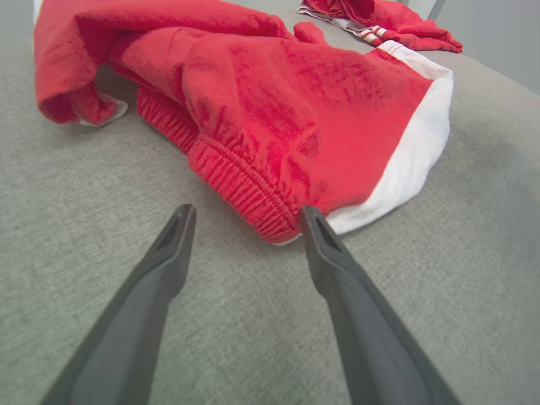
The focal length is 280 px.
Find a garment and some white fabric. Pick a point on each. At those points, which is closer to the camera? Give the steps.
Garment: pixel (305, 122), depth ≈ 13.0 cm
White fabric: pixel (423, 141), depth ≈ 18.8 cm
Compare the depths: 13.0 < 18.8
Closer to the camera: garment
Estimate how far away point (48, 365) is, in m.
0.09
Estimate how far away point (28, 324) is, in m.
0.10
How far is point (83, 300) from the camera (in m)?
0.10
